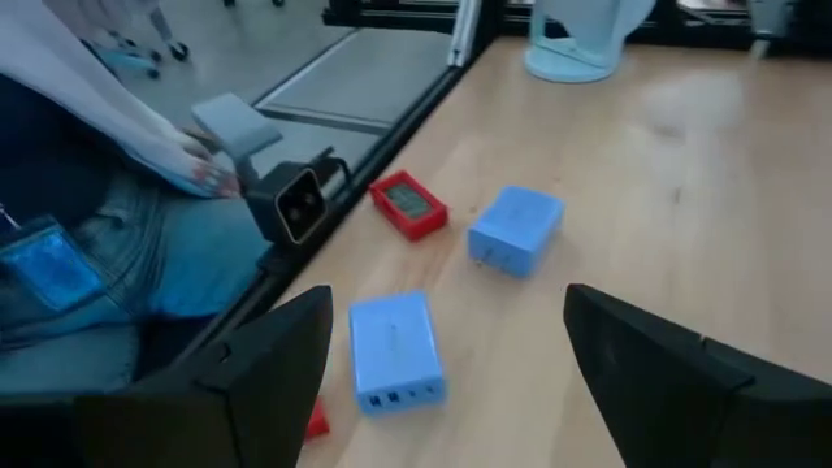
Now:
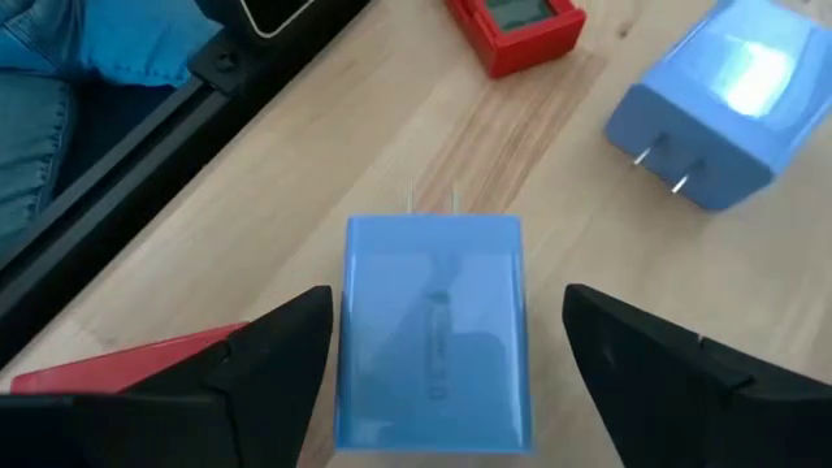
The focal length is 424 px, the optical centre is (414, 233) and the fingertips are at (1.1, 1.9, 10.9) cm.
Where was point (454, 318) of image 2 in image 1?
[400, 333]
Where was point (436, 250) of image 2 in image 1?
[388, 311]
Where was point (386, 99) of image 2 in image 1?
[360, 261]
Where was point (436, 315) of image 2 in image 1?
[392, 333]
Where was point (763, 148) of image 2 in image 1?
[525, 244]
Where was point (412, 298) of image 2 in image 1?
[381, 329]
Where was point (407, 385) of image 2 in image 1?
[383, 360]
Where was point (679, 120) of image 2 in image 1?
[493, 241]
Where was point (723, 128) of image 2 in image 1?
[508, 240]
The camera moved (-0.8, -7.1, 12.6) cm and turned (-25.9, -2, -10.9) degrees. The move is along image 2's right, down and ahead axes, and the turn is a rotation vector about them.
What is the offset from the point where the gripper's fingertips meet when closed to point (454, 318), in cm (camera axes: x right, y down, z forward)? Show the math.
In image 1: (400, 333)
Lens distortion: small
Without the rotation = (400, 333) rotated by (25.9, 2, 10.9) degrees = (415, 136)
Parallax in y = 136 - 318 = -182 px
Pixels from centre = 136 - 233 = -97 px
Depth = (focal length × move down - pixels from centre × move ahead) / parallax = (424 × (-7.1) - (-97) × 12.6) / (-182) = (-3010.4 - (-1222.2)) / (-182) = -1788.2 / (-182) = 9.8 cm
Right of the camera = (x - centre x) × depth / focal length = (454 - 414) × 9.8 / 424 = 0.9 cm
Down from the camera = (y - centre y) × depth / focal length = (318 - 233) × 9.8 / 424 = 2.0 cm
Offset = (right, down, depth) - fingertips = (0.9, 2.0, 9.8) - (1.1, 1.9, 10.9) = (-0.2, 0.1, -1.1) cm
Between the fingers? yes
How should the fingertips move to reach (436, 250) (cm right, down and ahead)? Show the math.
In image 1: (388, 311)
Lens distortion: small
Without the rotation = (388, 311) rotated by (25.9, 2, 10.9) degrees = (407, 112)
Parallax in y = 112 - 250 = -138 px
Pixels from centre = 112 - 233 = -121 px
Depth = (focal length × move down - pixels from centre × move ahead) / parallax = (424 × (-7.1) - (-121) × 12.6) / (-138) = (-3010.4 - (-1524.6)) / (-138) = -1485.8 / (-138) = 10.8 cm
Right of the camera = (x - centre x) × depth / focal length = (436 - 414) × 10.8 / 424 = 0.6 cm
Down from the camera = (y - centre y) × depth / focal length = (250 - 233) × 10.8 / 424 = 0.4 cm
Offset = (right, down, depth) - fingertips = (0.6, 0.4, 10.8) - (1.1, 1.9, 10.9) = (-0.5, -1.5, -0.1) cm
Between the fingers? maybe
